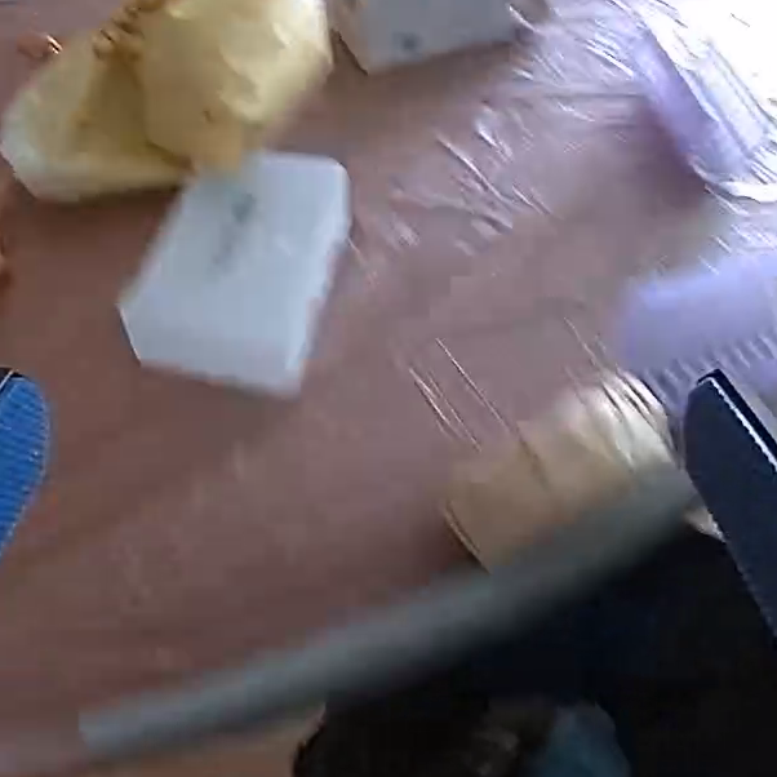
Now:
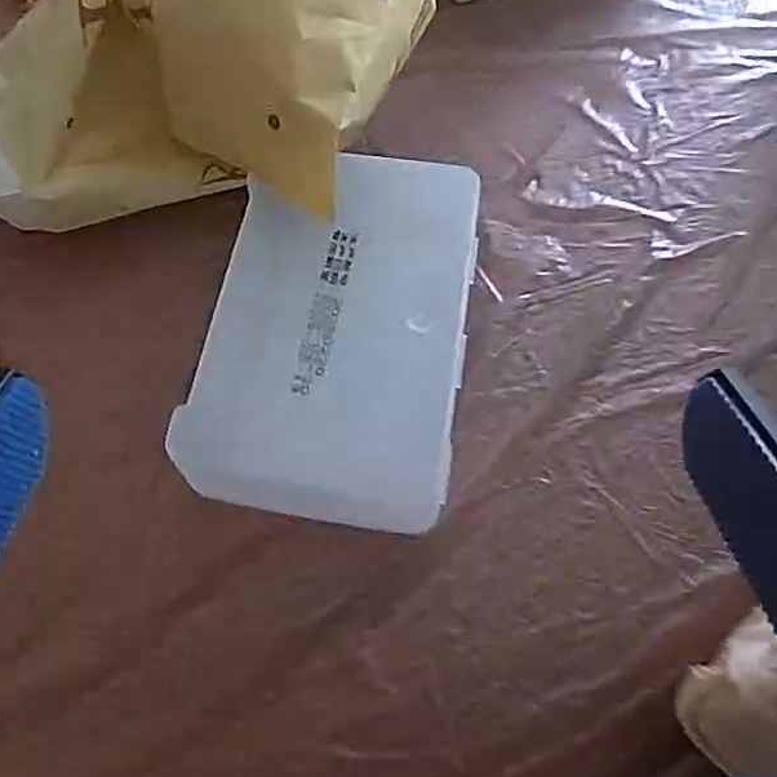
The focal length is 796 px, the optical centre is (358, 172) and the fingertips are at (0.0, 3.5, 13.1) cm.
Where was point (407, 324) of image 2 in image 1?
[283, 251]
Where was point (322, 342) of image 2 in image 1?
[227, 258]
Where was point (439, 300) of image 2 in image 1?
[309, 238]
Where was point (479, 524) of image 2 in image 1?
[325, 391]
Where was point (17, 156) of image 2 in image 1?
[43, 148]
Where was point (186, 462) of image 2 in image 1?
[130, 322]
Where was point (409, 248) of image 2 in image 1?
[292, 205]
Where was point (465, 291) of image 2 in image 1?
[331, 241]
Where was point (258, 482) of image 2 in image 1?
[175, 337]
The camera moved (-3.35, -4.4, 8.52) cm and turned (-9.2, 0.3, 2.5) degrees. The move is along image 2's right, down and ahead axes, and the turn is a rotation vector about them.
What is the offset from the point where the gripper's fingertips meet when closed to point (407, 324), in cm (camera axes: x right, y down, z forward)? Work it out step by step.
In image 1: (283, 251)
Lens distortion: small
Without the rotation = (283, 251) rotated by (9.2, -0.3, -2.5) degrees = (280, 126)
Parallax in y = 126 − 324 = -198 px
Pixels from centre = 126 − 172 = -46 px
Depth = (focal length × move down − pixels from centre × move ahead) / parallax = (796 × (-4.4) − (-46) × 8.52) / (-198) = (-3502.4 − (-391.92)) / (-198) = -3110.48 / (-198) = 15.7 cm
Right of the camera = (x − centre x) × depth / focal length = (407 − 358) × 15.7 / 796 = 1.0 cm
Down from the camera = (y − centre y) × depth / focal length = (324 − 172) × 15.7 / 796 = 3.0 cm
From the fingertips = (right, down, depth) − fingertips = (1.0, 3.0, 15.7) − (0.0, 3.5, 13.1) = (1.0, -0.5, 2.6) cm
Between the fingers? no
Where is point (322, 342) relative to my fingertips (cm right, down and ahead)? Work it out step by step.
In image 1: (227, 258)
Lens distortion: small
Without the rotation = (227, 258) rotated by (9.2, -0.3, -2.5) degrees = (224, 136)
Parallax in y = 136 − 342 = -206 px
Pixels from centre = 136 − 172 = -36 px
Depth = (focal length × move down − pixels from centre × move ahead) / parallax = (796 × (-4.4) − (-36) × 8.52) / (-206) = (-3502.4 − (-306.72)) / (-206) = -3195.68 / (-206) = 15.5 cm
Right of the camera = (x − centre x) × depth / focal length = (322 − 358) × 15.5 / 796 = -0.7 cm
Down from the camera = (y − centre y) × depth / focal length = (342 − 172) × 15.5 / 796 = 3.3 cm
From the fingertips = (right, down, depth) − fingertips = (-0.7, 3.3, 15.5) − (0.0, 3.5, 13.1) = (-0.7, -0.2, 2.4) cm
Between the fingers? no
